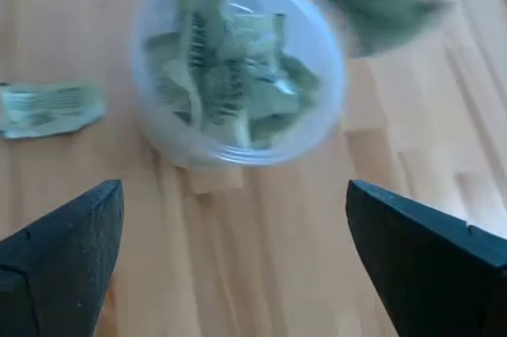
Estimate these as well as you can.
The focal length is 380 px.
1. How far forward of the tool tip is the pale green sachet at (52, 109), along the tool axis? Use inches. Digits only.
4.7
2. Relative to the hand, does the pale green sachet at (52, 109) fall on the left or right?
left
